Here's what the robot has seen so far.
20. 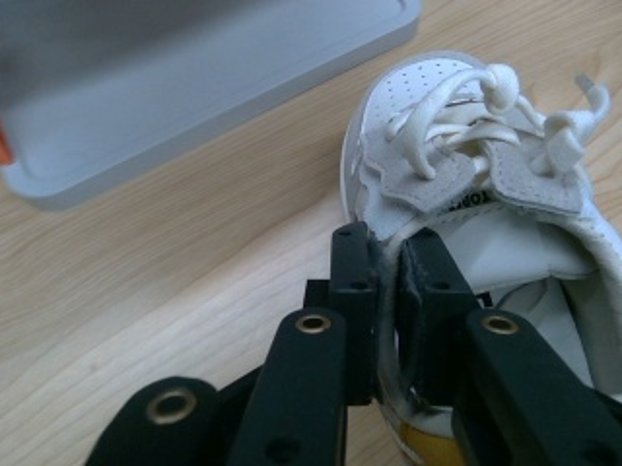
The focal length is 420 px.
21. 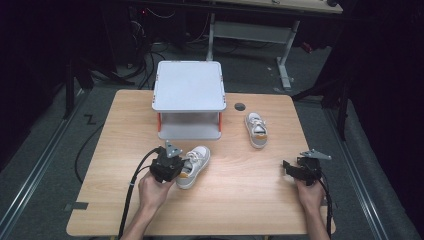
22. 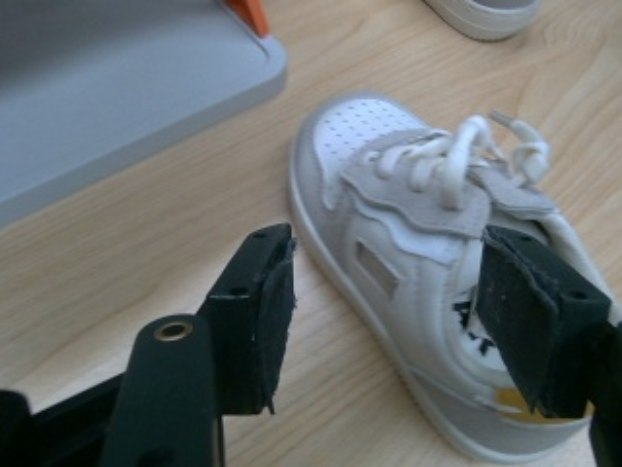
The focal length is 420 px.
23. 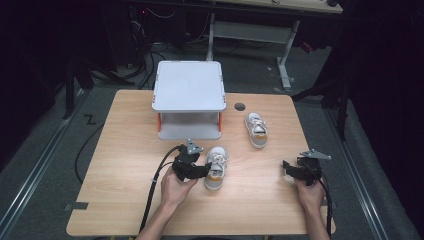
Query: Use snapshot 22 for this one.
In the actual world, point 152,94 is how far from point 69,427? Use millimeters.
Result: around 187 millimetres
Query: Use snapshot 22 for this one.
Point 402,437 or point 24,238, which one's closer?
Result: point 402,437
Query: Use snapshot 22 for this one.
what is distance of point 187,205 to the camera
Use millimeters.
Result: around 199 millimetres
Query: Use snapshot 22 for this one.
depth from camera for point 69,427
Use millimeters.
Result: around 65 millimetres
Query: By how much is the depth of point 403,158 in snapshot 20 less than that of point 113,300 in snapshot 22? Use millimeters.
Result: 60 millimetres
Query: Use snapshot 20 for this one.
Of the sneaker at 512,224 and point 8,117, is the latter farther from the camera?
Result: yes
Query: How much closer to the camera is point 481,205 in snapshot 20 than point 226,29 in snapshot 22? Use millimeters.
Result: 137 millimetres
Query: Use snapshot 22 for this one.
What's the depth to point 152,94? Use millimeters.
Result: around 219 millimetres
